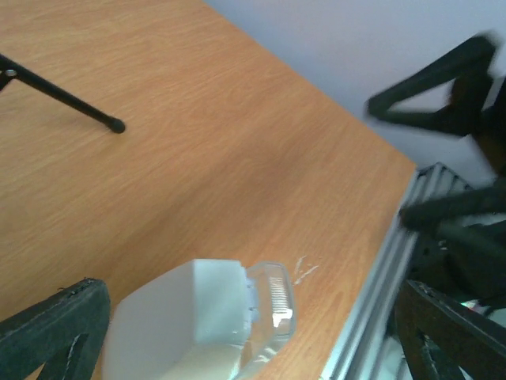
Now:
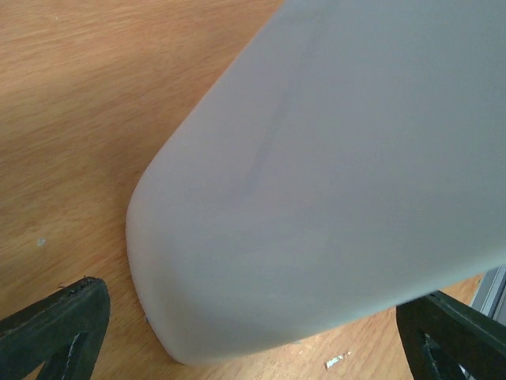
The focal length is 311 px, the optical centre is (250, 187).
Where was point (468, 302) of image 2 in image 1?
[321, 370]
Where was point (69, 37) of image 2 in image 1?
[17, 253]
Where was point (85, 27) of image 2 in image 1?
[27, 241]
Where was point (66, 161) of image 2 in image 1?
hidden
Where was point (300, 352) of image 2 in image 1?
out of view
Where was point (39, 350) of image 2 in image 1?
on the gripper
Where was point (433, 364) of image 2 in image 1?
on the gripper
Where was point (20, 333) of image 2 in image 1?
on the gripper
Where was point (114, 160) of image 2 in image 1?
hidden
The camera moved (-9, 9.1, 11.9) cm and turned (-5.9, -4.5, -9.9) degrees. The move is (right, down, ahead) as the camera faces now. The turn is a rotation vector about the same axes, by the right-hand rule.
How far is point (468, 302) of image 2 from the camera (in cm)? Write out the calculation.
Same point in image 1: (321, 370)
Lens distortion: small
Corrected for the turn = (321, 370) rotated by (5.9, 4.5, 9.9) degrees = (314, 343)
Parallax in x = 314 − 468 = -154 px
Pixels from centre = 314 − 250 = 64 px
Depth = (focal length × move right − pixels from centre × move ahead) / parallax = (311 × (-9) − 64 × 11.9) / (-154) = (-2799 − 761.6) / (-154) = -3560.6 / (-154) = 23.1 cm
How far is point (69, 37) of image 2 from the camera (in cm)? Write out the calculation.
Same point in image 1: (17, 253)
Lens distortion: small
Corrected for the turn = (17, 253) rotated by (5.9, 4.5, 9.9) degrees = (50, 181)
Parallax in y = 181 − 37 = 144 px
Pixels from centre = 181 − 187 = -6 px
Depth = (focal length × move down − pixels from centre × move ahead) / parallax = (311 × 9.1 − (-6) × 11.9) / 144 = (2830.1 − (-71.4)) / 144 = 2901.5 / 144 = 20.1 cm
